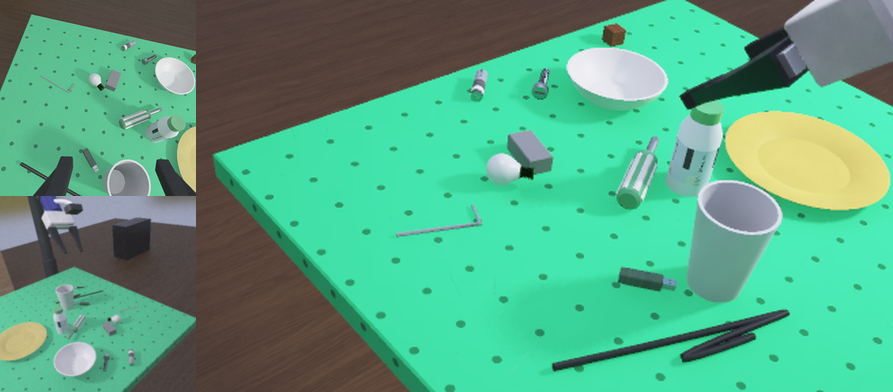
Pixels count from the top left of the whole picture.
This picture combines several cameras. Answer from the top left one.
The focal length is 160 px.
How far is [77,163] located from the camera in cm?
32.6

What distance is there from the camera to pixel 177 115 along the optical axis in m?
0.303

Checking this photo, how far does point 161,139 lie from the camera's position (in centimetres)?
34.2

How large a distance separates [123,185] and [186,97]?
295mm

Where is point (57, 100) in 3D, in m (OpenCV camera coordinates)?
(-0.093, 0.007, 0.375)

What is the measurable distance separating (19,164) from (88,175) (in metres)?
0.133

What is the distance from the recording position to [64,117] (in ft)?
1.185

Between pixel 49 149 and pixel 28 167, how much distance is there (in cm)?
4.8

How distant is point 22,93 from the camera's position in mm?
368

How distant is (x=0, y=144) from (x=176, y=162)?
37.6cm

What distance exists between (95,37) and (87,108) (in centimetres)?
22.9

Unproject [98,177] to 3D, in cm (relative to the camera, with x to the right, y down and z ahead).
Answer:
(0.2, 16.0, 32.2)

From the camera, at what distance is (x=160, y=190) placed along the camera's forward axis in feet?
1.088

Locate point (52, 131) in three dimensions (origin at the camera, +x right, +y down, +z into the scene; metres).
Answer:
(-0.096, 0.072, 0.344)

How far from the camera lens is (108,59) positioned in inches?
17.88

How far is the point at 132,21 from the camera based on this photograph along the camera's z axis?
180.4cm

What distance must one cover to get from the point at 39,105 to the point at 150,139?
0.265 meters

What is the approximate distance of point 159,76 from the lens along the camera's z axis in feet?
1.492
